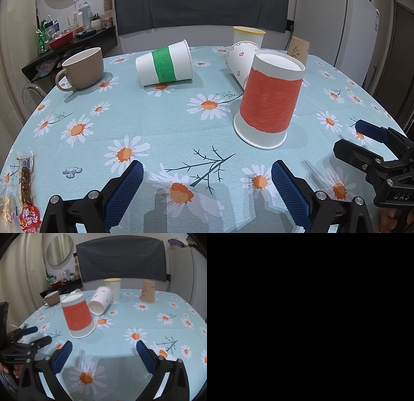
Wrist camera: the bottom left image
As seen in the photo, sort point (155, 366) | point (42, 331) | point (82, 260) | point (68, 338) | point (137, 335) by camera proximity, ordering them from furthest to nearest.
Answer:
point (82, 260) > point (42, 331) > point (68, 338) > point (137, 335) > point (155, 366)

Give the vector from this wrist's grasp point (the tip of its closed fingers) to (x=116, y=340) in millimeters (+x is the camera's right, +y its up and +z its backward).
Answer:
(28, -11, -35)

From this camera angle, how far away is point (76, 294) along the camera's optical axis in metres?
0.176

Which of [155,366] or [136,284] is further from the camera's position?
[136,284]

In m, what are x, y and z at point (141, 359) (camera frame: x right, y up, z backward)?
(0.069, -0.074, -0.119)

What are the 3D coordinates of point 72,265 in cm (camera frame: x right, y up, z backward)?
(-44.5, 78.1, -89.5)

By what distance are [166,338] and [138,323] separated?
0.088 m

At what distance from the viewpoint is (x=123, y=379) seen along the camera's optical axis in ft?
0.318

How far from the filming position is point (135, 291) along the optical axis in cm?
41.6

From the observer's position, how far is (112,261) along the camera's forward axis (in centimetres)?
78.2

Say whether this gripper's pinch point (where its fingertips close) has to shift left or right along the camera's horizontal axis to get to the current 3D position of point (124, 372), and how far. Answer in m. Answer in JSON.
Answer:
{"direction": "right", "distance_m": 0.034}

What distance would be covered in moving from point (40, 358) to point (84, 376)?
0.412 ft

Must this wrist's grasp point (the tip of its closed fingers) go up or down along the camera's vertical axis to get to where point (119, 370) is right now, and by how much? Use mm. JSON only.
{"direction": "down", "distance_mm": 50}

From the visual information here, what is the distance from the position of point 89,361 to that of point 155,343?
142mm

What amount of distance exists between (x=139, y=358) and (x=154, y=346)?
0.047 m

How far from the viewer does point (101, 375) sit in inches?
4.24

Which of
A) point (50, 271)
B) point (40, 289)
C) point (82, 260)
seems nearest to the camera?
point (82, 260)

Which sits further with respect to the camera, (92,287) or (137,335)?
(92,287)

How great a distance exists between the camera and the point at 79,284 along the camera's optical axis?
994 mm

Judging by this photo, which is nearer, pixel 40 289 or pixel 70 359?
pixel 70 359

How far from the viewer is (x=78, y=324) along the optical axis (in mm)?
167

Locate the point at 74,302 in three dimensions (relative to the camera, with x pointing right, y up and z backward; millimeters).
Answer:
(-55, 32, -144)

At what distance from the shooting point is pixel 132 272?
0.797 m

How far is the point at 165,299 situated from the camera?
312 mm

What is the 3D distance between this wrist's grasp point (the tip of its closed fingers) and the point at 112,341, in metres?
0.042

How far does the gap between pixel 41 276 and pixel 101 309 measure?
1371 mm

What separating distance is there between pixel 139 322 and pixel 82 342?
0.520 ft
